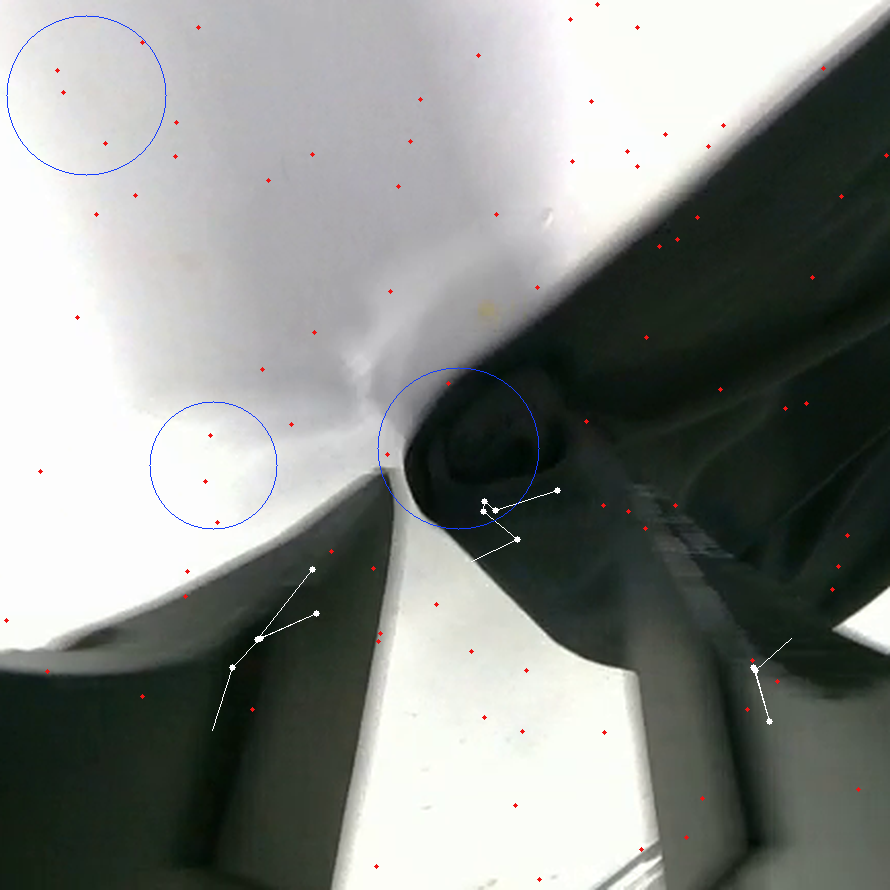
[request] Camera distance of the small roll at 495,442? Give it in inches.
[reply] ~6.9 in.
